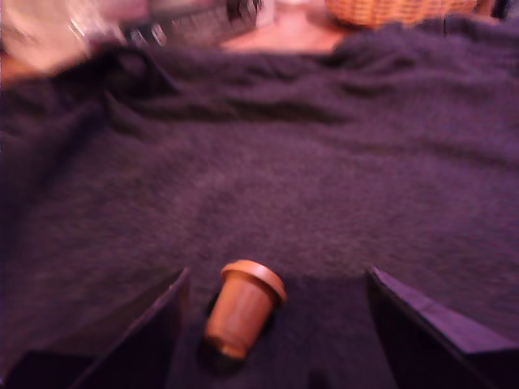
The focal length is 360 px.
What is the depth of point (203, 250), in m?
0.191
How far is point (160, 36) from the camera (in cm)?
36.4
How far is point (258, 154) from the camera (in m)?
0.265
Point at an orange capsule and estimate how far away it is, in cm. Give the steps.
Position in the image: (244, 306)
Opposite edges: (212, 343), (266, 267)
Size in pixels = sqrt((266 - 212)**2 + (343 - 267)**2) = 93 px
Actual size ~ 3.7 cm
Depth = focal length * actual size / size in pixels = 360 * 3.7 / 93 = 14.3 cm
